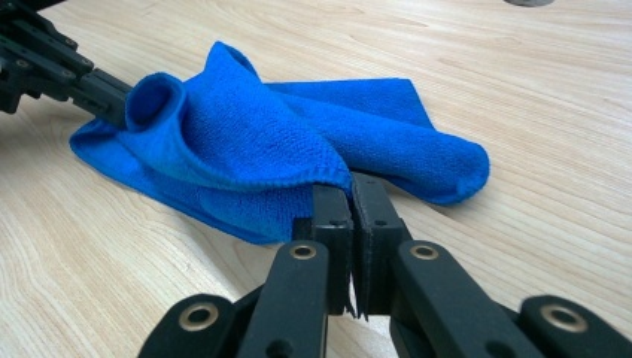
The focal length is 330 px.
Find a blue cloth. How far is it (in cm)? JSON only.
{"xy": [343, 123], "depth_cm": 18.1}
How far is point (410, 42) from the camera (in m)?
0.298
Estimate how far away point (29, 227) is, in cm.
19.7
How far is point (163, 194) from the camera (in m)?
0.198
